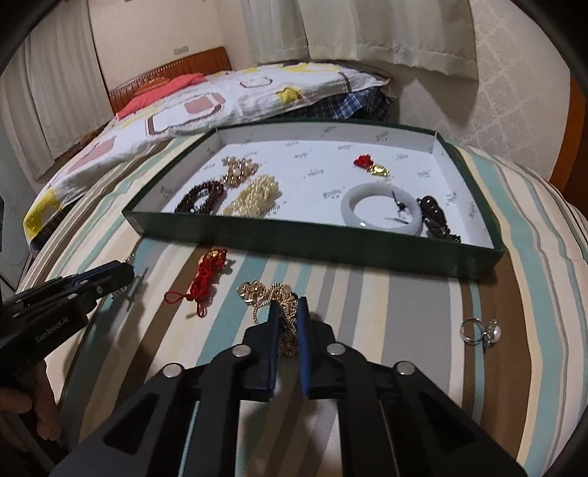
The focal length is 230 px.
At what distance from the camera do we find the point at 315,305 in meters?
0.136

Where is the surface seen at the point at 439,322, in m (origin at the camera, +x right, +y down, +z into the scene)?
(0.095, 0.044, 0.112)

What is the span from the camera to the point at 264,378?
6.8 cm

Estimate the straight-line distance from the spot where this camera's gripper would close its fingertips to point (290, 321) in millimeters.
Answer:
5

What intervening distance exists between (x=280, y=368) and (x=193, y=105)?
2.538 ft

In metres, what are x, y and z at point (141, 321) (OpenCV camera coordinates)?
(-0.112, 0.054, 0.141)

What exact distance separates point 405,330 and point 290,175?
188mm

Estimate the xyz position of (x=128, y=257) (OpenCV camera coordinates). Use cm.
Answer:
(-16.2, 0.6, 18.9)

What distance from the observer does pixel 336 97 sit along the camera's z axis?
0.646 meters

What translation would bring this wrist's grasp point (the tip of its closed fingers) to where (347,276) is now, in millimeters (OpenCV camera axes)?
(39, -20, 16)

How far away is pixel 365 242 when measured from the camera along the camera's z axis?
0.129 meters

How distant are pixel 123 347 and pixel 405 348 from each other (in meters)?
0.194

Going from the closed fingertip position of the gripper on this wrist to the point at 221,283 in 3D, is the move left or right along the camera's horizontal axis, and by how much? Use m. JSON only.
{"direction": "left", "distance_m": 0.048}

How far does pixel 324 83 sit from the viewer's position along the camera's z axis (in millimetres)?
605

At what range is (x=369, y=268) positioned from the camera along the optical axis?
14.6cm

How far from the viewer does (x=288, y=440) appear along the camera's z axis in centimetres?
8.5

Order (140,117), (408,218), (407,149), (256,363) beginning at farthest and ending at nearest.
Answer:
(140,117) → (407,149) → (408,218) → (256,363)

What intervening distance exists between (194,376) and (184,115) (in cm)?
71.8

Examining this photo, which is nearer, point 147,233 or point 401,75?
point 147,233

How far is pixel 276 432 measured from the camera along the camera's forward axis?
89mm

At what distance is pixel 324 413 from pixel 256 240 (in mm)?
119

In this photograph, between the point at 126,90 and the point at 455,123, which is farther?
the point at 126,90

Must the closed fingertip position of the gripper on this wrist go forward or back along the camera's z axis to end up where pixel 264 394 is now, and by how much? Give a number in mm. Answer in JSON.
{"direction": "back", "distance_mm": 65}

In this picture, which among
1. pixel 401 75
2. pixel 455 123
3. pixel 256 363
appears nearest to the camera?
pixel 256 363

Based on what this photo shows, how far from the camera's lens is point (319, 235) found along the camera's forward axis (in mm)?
136

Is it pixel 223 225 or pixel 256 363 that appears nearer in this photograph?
pixel 256 363

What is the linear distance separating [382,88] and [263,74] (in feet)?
1.590
